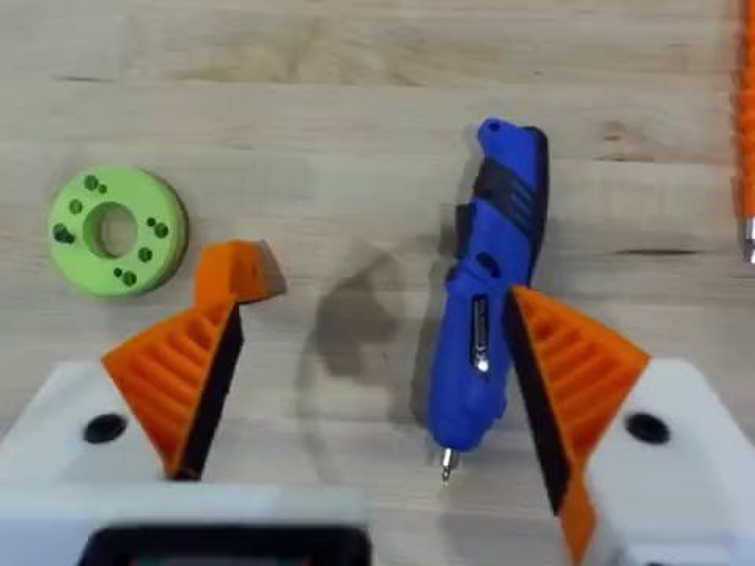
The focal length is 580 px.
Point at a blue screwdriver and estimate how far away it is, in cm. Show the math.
Pixel: (500, 219)
Edges: (447, 481), (518, 127)
Apparent size = √((518 - 447)² + (481 - 127)²) = 361 px
True size ≈ 22.1 cm
Distance = focal length × true size / apparent size = 580 × 22.1 / 361 = 35.5 cm
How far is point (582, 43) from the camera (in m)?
0.376
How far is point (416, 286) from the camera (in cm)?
38.3
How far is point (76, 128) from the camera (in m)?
0.402
